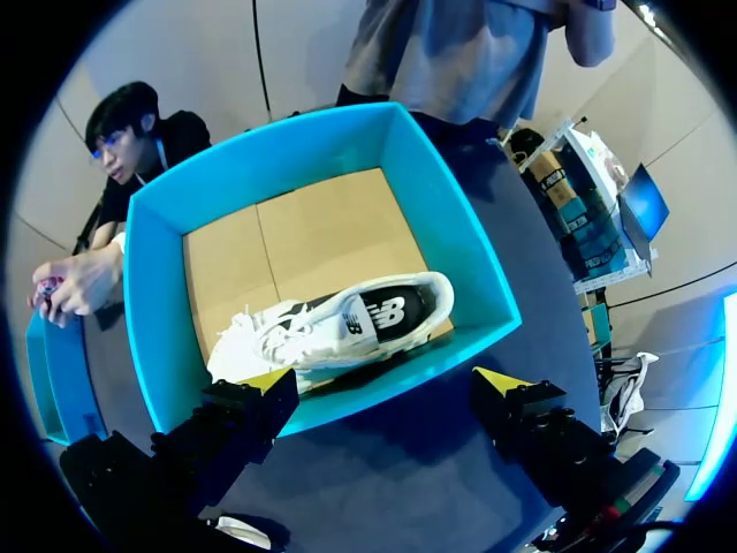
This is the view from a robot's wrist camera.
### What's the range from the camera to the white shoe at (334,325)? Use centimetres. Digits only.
21.7

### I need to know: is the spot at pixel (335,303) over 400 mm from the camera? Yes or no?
no

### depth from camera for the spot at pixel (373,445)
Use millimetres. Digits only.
279

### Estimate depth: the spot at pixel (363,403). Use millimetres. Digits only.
167

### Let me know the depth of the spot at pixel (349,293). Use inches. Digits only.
8.7

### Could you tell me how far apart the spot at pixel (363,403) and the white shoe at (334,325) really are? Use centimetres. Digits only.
7.9

